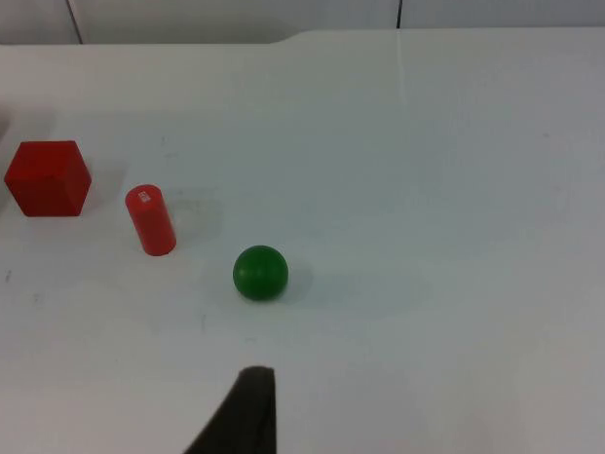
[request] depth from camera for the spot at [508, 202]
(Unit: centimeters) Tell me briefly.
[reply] In camera coordinates, the spot at [508, 202] has a depth of 54cm.
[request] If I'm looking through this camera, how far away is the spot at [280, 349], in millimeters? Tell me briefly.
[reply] The spot at [280, 349] has a depth from the camera of 443mm.
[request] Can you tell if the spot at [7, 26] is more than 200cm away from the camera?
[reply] no
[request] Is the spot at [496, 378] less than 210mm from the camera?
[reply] no
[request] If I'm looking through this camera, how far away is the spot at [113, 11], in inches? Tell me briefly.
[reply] In camera coordinates, the spot at [113, 11] has a depth of 29in.
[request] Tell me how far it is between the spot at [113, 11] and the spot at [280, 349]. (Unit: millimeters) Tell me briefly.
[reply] The 3D distance between the spot at [113, 11] and the spot at [280, 349] comes to 507mm.
